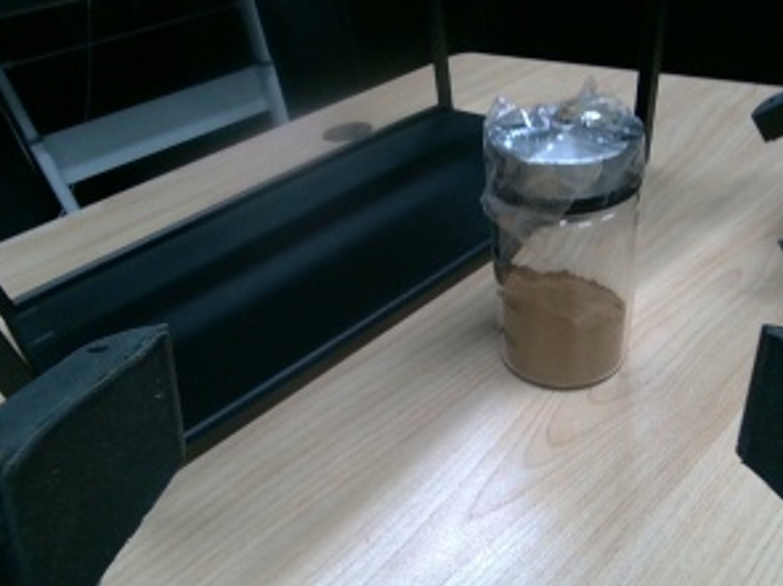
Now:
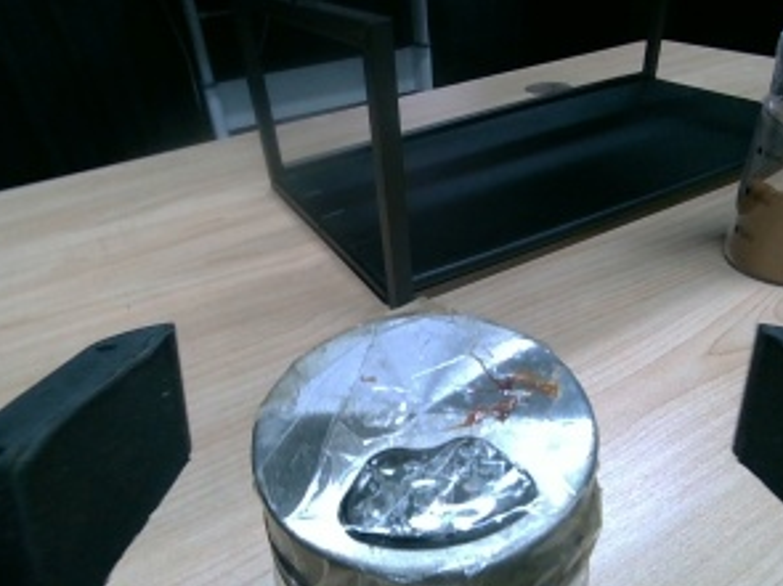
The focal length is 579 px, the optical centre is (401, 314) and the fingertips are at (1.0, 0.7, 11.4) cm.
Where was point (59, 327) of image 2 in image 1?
out of view
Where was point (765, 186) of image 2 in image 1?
[519, 277]
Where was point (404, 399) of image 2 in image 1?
out of view
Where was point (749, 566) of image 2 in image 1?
out of view
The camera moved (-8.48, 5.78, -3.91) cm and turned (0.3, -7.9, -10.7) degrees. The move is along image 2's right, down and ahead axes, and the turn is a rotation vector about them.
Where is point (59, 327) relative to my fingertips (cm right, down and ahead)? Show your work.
In image 1: out of view, so can't triangulate
Estimated depth ≈ 27.2 cm
Right of the camera = (x − centre x) × depth ÷ focal length = (59 − 401) × 27.2 ÷ 579 = -16.1 cm
Down from the camera = (y − centre y) × depth ÷ focal length = (327 − 314) × 27.2 ÷ 579 = 0.6 cm
From the fingertips = (right, down, depth) − fingertips = (-16.1, 0.6, 27.2) − (1.0, 0.7, 11.4) = (-17.1, -0.1, 15.8) cm
Would closing now pinch that exact spot? no
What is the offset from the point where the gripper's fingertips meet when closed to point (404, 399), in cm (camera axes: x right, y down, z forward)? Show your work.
In image 1: out of view, so can't triangulate
Estimated depth ≈ 9.2 cm
Right of the camera = (x − centre x) × depth ÷ focal length = (404 − 401) × 9.2 ÷ 579 = 0.0 cm
Down from the camera = (y − centre y) × depth ÷ focal length = (399 − 314) × 9.2 ÷ 579 = 1.4 cm
From the fingertips = (right, down, depth) − fingertips = (0.0, 1.4, 9.2) − (1.0, 0.7, 11.4) = (-1.0, 0.7, -2.2) cm
Would closing now pinch that exact spot? yes
